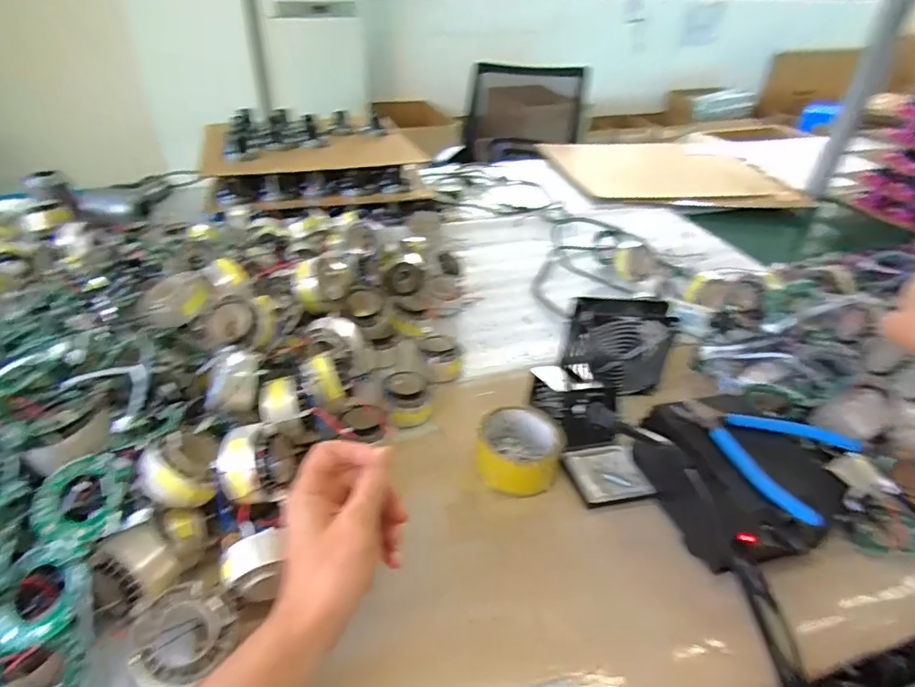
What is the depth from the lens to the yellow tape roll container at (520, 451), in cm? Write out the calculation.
Edge pixels: (520, 406), (520, 497)
True size across the view ≈ 9.6 cm
Apparent size = 497 - 406 = 91 px
Focal length ≈ 530 px
Depth = focal length * true size / apparent size = 530 * 9.6 / 91 = 55.9 cm
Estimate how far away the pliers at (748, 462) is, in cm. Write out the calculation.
Edge pixels: (671, 409), (862, 451)
True size across the view ≈ 18.0 cm
Apparent size = sqrt((862 - 671)^2 + (451 - 409)^2) = 196 px
Depth = focal length * true size / apparent size = 530 * 18.0 / 196 = 48.7 cm
